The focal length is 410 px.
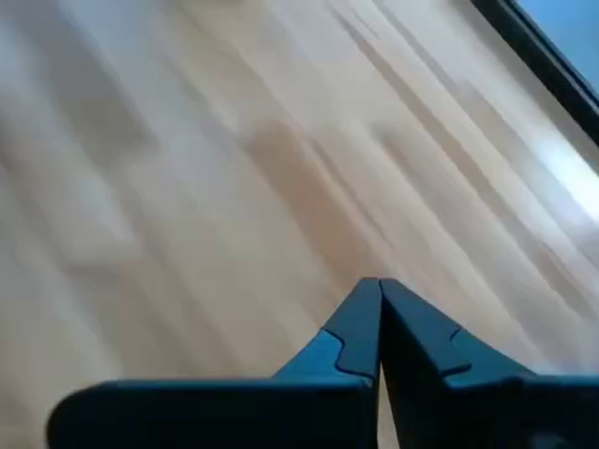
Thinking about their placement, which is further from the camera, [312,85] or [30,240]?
[312,85]

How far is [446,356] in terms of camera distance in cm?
6.2

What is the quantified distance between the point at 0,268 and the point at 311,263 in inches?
6.89

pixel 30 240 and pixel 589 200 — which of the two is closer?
pixel 30 240

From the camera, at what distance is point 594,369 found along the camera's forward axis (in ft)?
0.878

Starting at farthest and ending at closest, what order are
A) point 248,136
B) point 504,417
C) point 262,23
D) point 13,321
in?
point 262,23 > point 248,136 > point 13,321 > point 504,417

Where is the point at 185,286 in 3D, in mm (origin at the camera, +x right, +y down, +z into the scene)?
(-68, 37, 253)

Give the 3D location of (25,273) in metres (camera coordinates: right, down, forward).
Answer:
(-0.152, 0.028, 0.244)

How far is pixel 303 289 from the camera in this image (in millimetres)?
262

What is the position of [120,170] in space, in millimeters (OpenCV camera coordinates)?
(-113, -35, 272)

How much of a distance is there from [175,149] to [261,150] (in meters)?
0.057

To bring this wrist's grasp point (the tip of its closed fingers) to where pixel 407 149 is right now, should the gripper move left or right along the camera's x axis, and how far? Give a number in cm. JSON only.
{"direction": "right", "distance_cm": 6.2}

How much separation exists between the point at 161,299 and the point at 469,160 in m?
0.248

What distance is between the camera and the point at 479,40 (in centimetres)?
36.4

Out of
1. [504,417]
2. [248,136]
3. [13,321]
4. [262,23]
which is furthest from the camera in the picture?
[262,23]

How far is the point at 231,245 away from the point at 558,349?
0.239 m

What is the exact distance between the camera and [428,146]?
0.315m

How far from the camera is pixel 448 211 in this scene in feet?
0.973

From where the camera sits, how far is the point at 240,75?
31.1 centimetres

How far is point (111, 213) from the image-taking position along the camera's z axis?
0.860 feet

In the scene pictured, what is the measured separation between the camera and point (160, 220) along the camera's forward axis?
0.265 metres

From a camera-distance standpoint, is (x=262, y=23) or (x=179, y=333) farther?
(x=262, y=23)

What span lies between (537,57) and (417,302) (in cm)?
37.8

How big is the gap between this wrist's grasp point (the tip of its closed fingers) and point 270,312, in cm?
15.6

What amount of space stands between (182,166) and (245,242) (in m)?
0.067

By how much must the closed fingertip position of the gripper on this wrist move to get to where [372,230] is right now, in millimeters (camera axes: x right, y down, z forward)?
(29, -15, 176)

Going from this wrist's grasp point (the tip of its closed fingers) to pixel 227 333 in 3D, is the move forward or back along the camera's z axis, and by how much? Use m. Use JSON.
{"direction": "forward", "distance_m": 0.140}
